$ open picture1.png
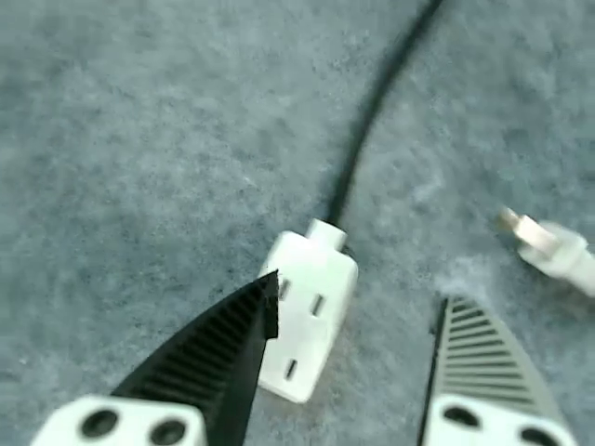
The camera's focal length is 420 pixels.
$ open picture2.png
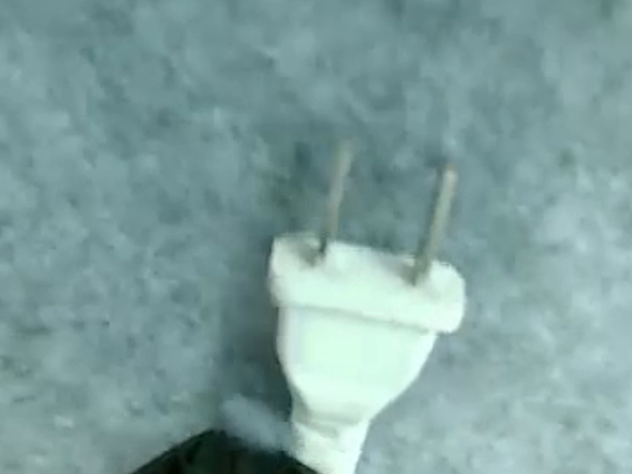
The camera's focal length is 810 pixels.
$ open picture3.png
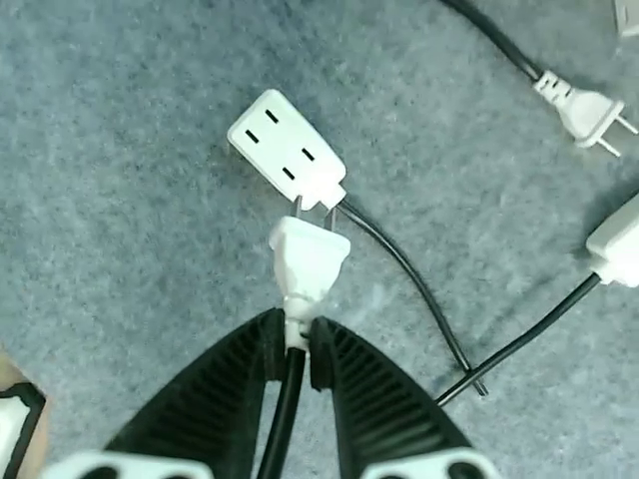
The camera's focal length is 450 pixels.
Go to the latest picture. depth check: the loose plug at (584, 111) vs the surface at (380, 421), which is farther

The loose plug at (584, 111).

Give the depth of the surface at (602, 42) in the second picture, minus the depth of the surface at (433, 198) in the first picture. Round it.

-5 cm.

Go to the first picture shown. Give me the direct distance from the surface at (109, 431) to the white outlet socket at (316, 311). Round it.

Roughly 8 cm.

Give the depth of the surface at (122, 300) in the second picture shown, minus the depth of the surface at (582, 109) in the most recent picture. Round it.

-10 cm.

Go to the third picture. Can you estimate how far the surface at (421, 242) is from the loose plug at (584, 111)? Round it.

Roughly 9 cm.

